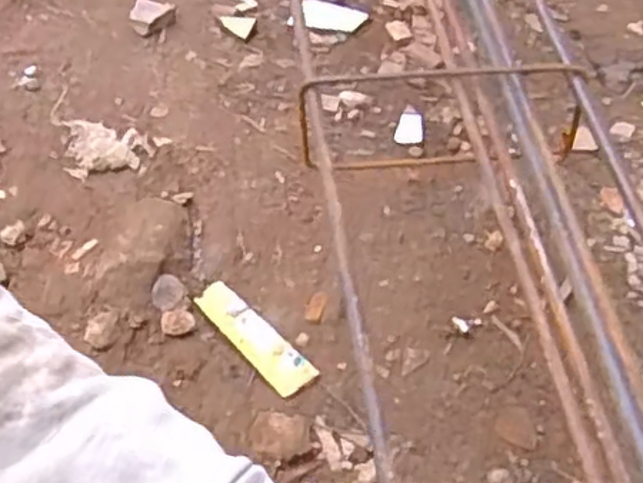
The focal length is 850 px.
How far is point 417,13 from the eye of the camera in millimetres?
942

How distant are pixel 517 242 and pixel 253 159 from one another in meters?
0.343

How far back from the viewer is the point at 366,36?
2.950ft

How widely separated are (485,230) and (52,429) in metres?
0.480

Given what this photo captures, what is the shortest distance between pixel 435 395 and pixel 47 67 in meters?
0.491

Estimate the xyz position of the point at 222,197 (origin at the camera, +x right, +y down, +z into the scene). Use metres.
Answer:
(-0.086, -0.038, 0.734)

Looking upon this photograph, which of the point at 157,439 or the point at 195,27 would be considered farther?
the point at 195,27

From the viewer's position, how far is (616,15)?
925mm

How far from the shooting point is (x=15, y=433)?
32.3 centimetres

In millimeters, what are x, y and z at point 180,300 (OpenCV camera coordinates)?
(-110, 46, 662)

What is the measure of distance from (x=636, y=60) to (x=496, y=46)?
13.70 inches

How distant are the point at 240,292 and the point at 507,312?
215 millimetres

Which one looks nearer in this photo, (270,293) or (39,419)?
(39,419)

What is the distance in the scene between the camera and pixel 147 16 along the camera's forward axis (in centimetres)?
87.7

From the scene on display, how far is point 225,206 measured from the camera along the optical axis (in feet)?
2.390

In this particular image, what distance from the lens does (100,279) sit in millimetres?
671

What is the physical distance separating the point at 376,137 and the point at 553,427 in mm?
323

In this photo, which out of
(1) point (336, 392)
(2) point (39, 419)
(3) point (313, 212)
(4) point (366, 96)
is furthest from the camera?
(4) point (366, 96)

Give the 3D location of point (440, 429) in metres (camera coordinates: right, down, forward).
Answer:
(0.087, 0.136, 0.615)

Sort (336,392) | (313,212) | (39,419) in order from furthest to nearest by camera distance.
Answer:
1. (313,212)
2. (336,392)
3. (39,419)

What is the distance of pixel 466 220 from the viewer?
732 mm

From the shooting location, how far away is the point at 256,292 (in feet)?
2.229

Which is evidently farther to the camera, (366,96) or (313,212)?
(366,96)
